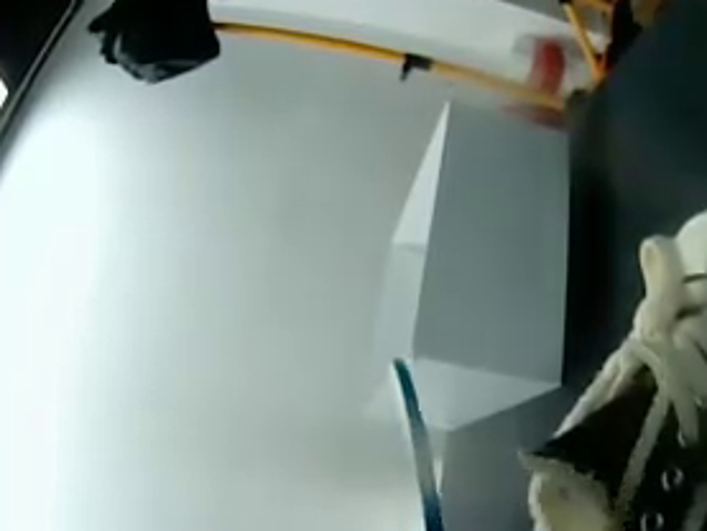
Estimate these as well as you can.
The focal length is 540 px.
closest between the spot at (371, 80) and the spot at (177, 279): The spot at (177, 279).
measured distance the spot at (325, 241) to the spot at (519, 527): 1.5 metres.
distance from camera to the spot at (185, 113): 2.0 metres.
